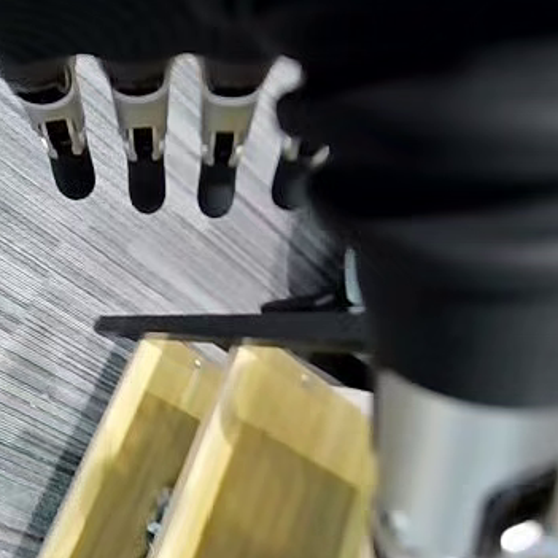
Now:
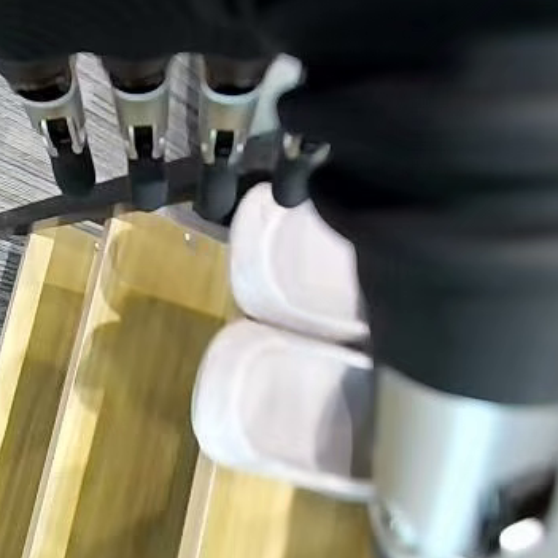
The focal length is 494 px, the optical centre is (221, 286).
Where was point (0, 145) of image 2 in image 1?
[121, 253]
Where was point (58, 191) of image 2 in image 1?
[165, 300]
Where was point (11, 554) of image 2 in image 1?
out of view
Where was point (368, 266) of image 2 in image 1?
on the gripper
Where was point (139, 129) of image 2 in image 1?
on the gripper
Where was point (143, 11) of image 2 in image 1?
on the gripper
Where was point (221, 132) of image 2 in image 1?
on the gripper
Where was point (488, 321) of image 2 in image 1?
on the gripper
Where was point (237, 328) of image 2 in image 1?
hidden
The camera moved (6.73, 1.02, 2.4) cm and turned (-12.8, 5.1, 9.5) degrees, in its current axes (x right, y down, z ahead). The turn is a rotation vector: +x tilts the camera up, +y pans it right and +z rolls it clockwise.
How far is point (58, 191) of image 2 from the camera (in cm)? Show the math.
Match in image 1: (165, 300)
Lens distortion: small
With the camera's turn undone = (165, 300) rotated by (12.8, -5.1, -9.5) degrees = (112, 201)
Disparity in x = 112 − 58 = 54 px
Pixels from centre = 112 − 221 = -109 px
Depth = (focal length × move right − pixels from centre × move ahead) ÷ disparity = (494 × 6.73 − (-109) × 2.4) ÷ 54 = (3324.62 − (-261.6)) ÷ 54 = 3586.22 ÷ 54 = 66.4 cm
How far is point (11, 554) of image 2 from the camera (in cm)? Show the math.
Match in image 1: out of view, so can't triangulate
Depth by eye ≈ 53.6 cm
